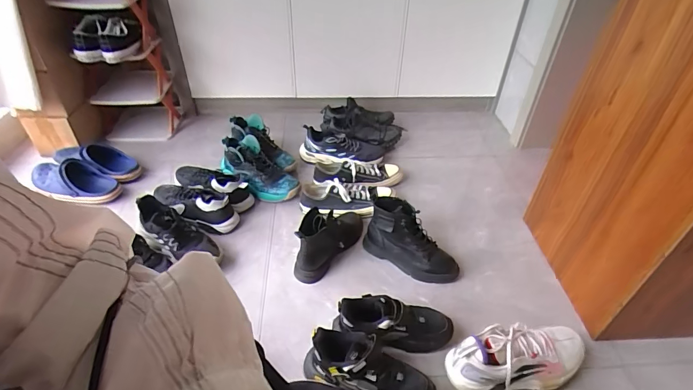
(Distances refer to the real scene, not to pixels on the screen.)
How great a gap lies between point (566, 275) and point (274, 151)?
0.948 m

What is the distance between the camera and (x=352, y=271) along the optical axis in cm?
103.3

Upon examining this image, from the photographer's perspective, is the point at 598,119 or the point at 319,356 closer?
the point at 319,356

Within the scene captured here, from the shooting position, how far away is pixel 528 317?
0.912 metres

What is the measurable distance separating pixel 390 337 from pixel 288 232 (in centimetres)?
44.8

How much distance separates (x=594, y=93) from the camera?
2.892 ft

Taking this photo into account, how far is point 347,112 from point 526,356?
1.004 metres

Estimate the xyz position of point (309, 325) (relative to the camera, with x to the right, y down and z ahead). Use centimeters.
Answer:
(-8.7, 30.9, 91.7)

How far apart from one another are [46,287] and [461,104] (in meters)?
1.619

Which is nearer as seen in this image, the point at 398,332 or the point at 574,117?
the point at 398,332

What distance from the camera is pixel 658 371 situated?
2.738 feet

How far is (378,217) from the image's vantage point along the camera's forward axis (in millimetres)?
1003

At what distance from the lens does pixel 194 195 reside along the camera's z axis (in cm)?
114.1

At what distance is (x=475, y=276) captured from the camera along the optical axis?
1.022 meters

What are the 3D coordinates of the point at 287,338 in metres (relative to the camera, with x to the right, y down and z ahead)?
(-0.135, 0.331, 0.892)

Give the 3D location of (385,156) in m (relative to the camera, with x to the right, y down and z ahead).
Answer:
(0.145, -0.144, 1.446)

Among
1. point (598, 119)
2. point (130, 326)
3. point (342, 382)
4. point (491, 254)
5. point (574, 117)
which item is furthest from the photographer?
point (491, 254)

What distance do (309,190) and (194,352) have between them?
0.967 meters

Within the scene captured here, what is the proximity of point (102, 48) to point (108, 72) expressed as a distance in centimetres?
18.4

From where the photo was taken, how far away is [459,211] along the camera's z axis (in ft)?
3.910

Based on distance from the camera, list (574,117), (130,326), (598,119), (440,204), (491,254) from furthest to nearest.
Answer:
(440,204) > (491,254) > (574,117) > (598,119) > (130,326)

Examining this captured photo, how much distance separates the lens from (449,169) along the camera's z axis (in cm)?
138.6
